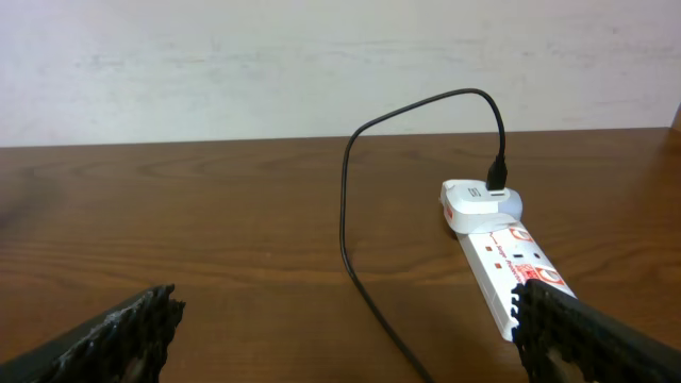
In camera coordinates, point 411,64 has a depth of 55 centimetres.
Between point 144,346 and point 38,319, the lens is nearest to point 144,346.
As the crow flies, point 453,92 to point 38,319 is 60 centimetres.
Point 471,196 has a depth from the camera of 33 centimetres.
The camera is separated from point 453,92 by 57 centimetres.
